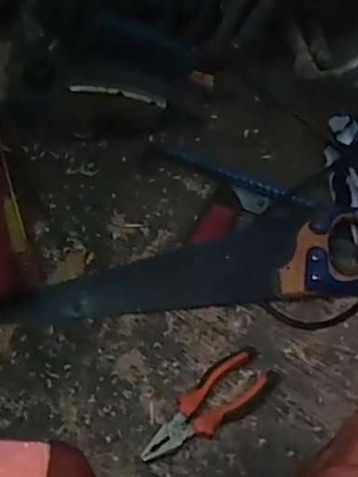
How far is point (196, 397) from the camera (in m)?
0.594
